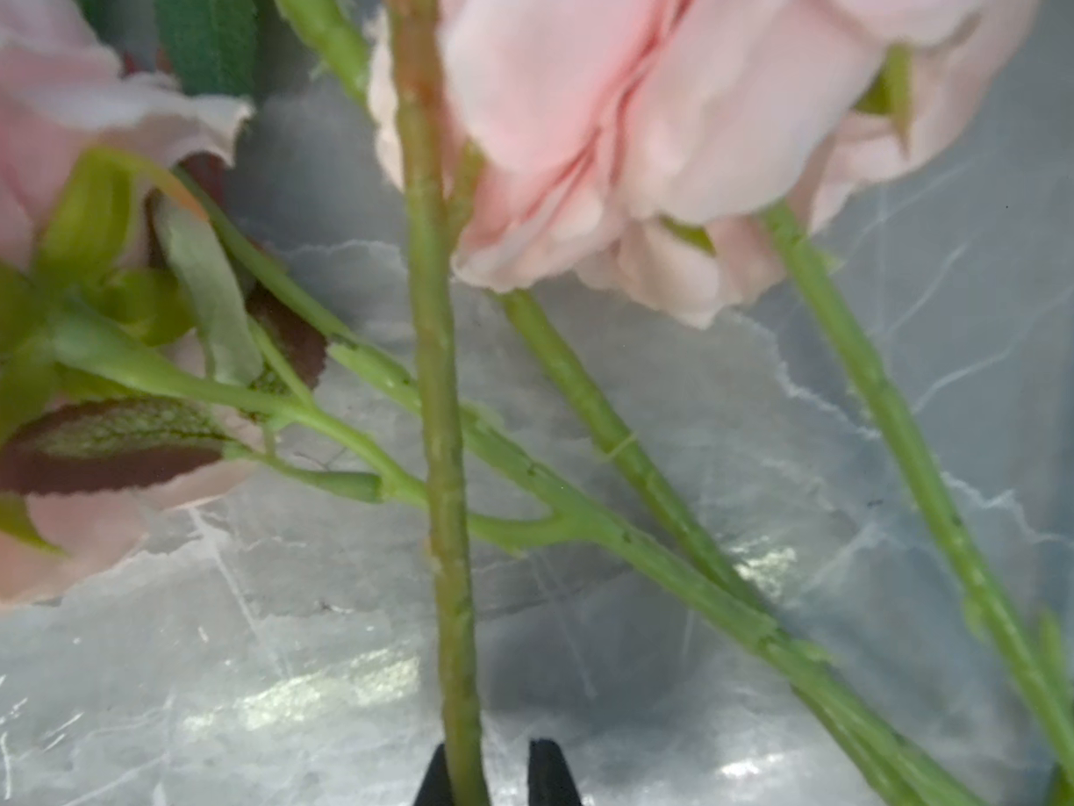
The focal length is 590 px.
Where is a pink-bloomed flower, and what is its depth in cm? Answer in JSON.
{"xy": [662, 60], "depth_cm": 5.7}
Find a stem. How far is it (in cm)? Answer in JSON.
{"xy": [1041, 688], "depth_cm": 9.4}
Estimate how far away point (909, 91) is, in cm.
6.4
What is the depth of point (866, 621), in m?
0.10
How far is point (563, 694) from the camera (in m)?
0.11
